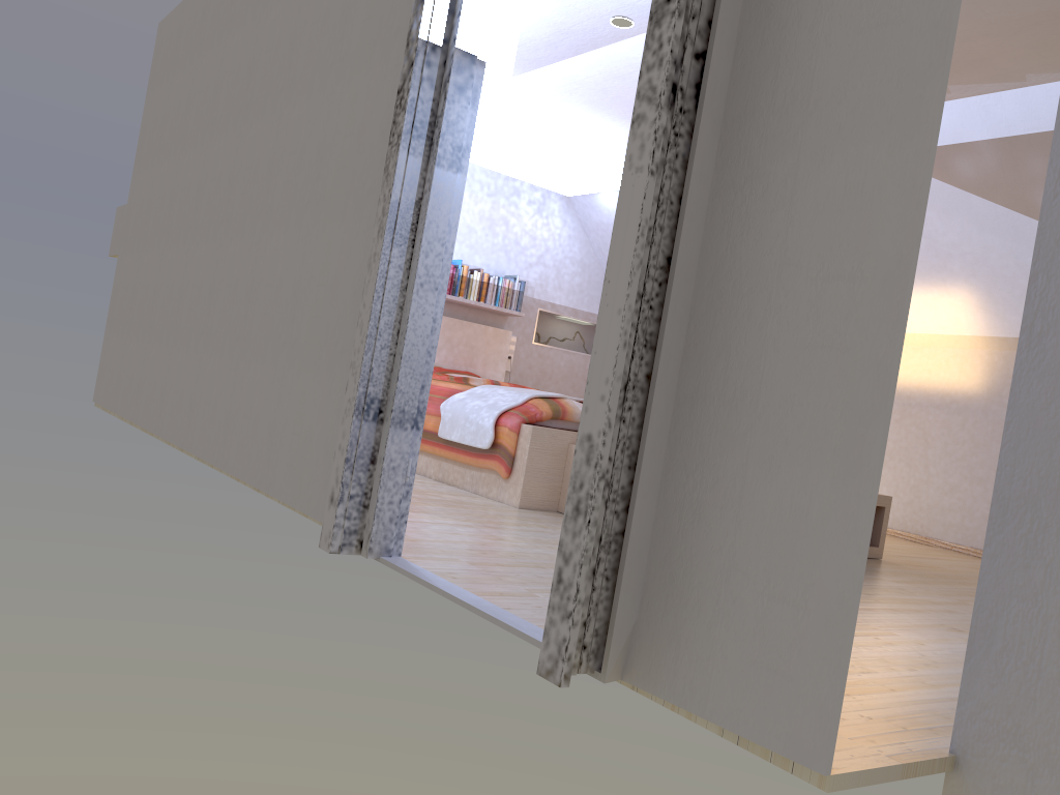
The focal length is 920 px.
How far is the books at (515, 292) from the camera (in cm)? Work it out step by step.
Edge pixels: (516, 276), (510, 309)
True size ≈ 27.1 cm
Size in the image = √((516 − 510)² + (309 − 276)²) = 34 px
Distance from the camera = focal length × true size / size in the image = 920 × 27.1 / 34 = 733.3 cm
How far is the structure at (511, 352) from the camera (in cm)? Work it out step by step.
Edge pixels: (513, 336), (507, 373)
True size ≈ 31.1 cm
Size in the image = √((513 − 507)² + (373 − 336)²) = 37 px
Distance from the camera = focal length × true size / size in the image = 920 × 31.1 / 37 = 773.3 cm
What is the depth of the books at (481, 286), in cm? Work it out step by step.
Edge pixels: (482, 269), (476, 302)
True size ≈ 25.6 cm
Size in the image = √((482 − 476)² + (302 − 269)²) = 34 px
Distance from the camera = focal length × true size / size in the image = 920 × 25.6 / 34 = 692.7 cm
